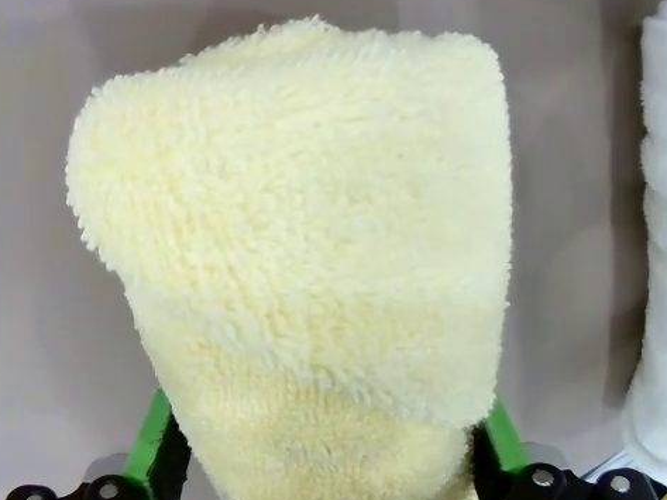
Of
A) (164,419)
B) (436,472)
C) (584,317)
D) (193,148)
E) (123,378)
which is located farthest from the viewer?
(584,317)

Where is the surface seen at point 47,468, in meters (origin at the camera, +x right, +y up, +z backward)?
(-0.106, -0.082, -0.157)

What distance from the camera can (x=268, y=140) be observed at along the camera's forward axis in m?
0.066

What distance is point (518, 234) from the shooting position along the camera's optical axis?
167 mm

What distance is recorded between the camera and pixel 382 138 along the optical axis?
68mm

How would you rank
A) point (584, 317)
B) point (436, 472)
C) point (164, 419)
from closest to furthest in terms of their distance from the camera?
point (436, 472) → point (164, 419) → point (584, 317)

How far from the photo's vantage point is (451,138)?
7.0 centimetres

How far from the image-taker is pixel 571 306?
189 mm

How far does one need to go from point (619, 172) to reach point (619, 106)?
0.025 meters

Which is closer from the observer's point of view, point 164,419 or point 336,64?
point 336,64

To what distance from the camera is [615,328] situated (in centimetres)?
20.4

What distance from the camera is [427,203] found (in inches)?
2.83

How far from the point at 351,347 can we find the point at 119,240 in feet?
0.126

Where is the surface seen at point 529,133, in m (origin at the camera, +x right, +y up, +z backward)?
(0.063, 0.037, -0.153)

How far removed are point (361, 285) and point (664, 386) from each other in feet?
0.576

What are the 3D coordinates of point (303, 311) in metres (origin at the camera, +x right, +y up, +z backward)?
(-0.004, -0.009, -0.074)

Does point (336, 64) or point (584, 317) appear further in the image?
point (584, 317)

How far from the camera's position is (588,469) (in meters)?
0.250

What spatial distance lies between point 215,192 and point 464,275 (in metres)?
0.039

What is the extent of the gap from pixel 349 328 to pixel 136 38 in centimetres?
9.1

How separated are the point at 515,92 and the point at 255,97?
0.352 ft

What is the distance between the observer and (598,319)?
197 millimetres

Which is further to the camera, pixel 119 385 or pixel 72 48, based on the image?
pixel 119 385
